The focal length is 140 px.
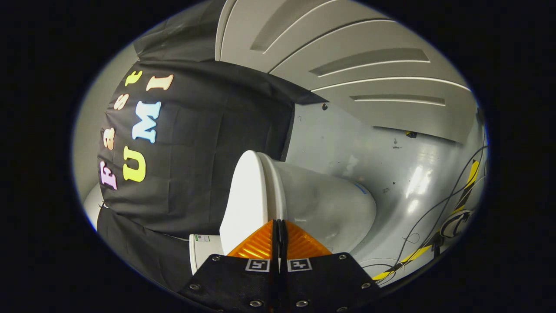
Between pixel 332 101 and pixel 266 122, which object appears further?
pixel 266 122

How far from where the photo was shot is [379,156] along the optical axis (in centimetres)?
45.9

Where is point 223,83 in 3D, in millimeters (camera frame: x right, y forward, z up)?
(-476, 915, 731)

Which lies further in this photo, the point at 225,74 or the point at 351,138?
the point at 225,74

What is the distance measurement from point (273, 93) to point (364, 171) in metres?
0.983

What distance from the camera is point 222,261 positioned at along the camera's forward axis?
0.062 meters

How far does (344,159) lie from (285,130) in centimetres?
70.6

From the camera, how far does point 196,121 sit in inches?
35.50

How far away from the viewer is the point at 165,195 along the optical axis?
0.861m

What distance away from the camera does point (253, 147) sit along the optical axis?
1103mm

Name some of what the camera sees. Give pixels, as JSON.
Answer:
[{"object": "white toilet lid", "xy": [243, 200]}]

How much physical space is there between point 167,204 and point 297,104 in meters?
1.455

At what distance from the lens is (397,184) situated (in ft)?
1.233

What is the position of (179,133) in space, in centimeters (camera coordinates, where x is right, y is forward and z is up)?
(-79.1, 86.4, 25.7)

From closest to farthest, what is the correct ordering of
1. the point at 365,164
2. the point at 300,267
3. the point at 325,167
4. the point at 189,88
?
the point at 300,267 → the point at 365,164 → the point at 325,167 → the point at 189,88

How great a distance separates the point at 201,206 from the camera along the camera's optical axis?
991 millimetres

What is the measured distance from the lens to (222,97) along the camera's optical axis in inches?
37.05

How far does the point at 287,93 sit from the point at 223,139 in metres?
0.650
